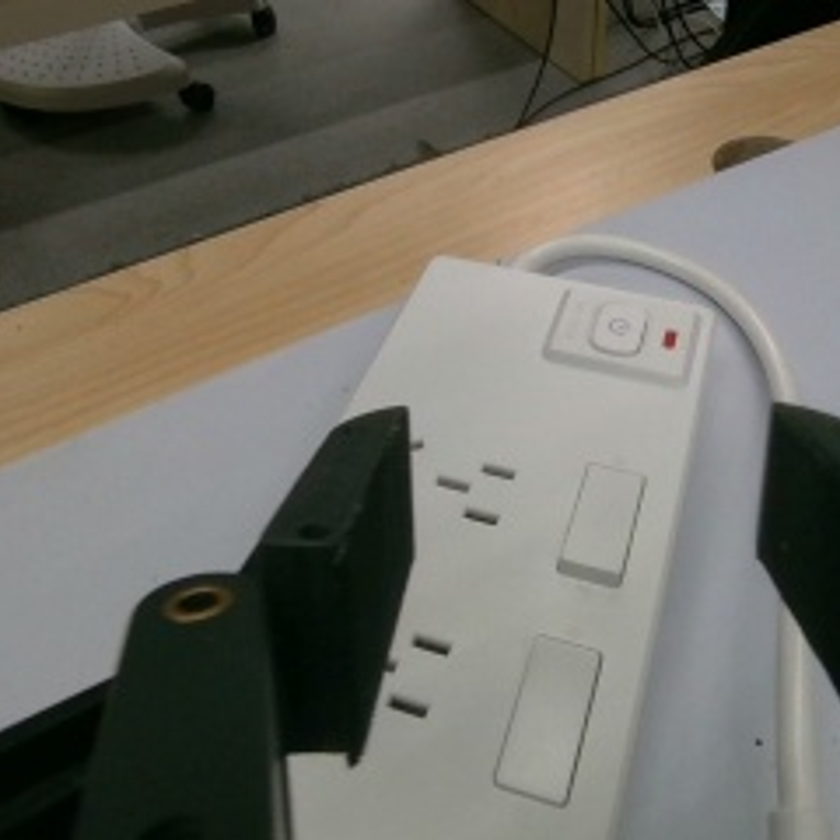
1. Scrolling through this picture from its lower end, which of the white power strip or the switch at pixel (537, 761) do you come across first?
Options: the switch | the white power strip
the switch
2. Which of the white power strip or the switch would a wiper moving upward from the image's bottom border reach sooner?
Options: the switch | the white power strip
the switch
